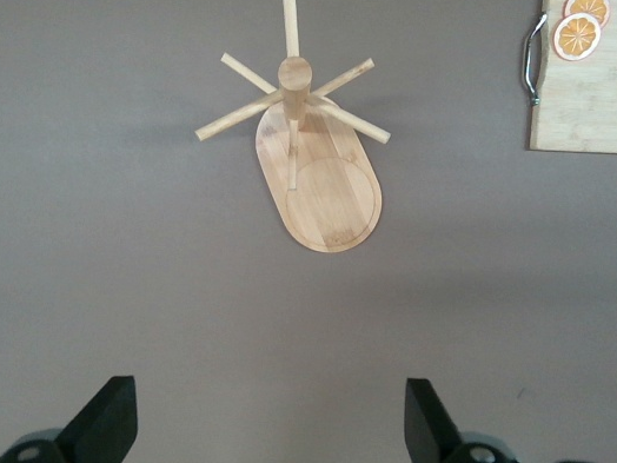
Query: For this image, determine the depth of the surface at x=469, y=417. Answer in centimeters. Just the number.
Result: 67.2
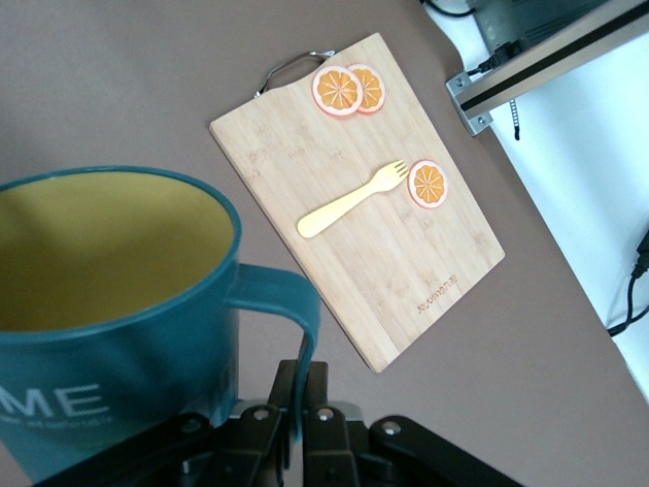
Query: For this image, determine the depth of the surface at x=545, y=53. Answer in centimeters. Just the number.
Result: 40.0
